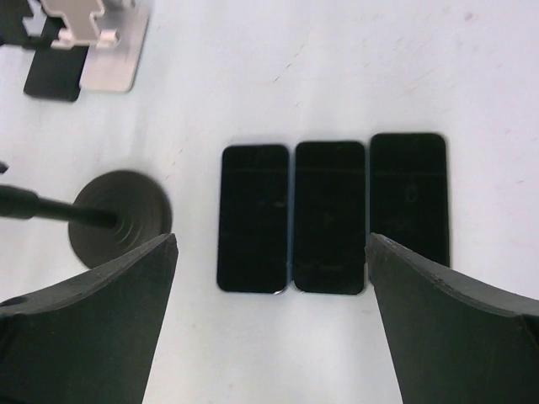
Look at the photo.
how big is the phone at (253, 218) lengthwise 14.3 centimetres
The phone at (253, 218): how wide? 6.7 centimetres
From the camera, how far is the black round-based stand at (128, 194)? 33.6 centimetres
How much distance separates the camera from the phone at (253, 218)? 31.9 centimetres
